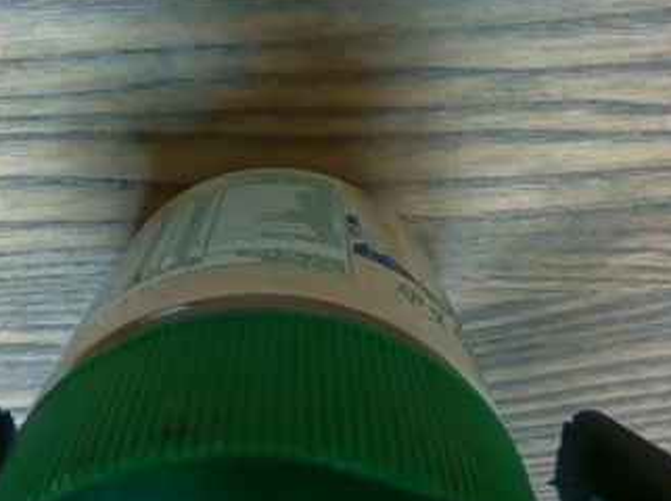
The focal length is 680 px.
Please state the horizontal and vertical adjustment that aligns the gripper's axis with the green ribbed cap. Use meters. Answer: 0.005 left and 0.027 up
